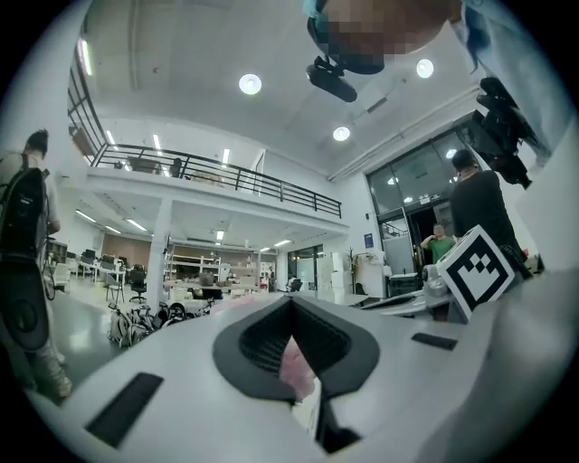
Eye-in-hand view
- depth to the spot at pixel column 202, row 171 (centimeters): 278.0
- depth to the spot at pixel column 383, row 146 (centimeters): 340.3
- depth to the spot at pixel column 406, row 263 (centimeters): 302.2
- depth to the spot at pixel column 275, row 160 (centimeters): 416.1
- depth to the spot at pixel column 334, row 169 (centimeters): 522.0
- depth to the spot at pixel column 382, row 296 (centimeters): 324.1
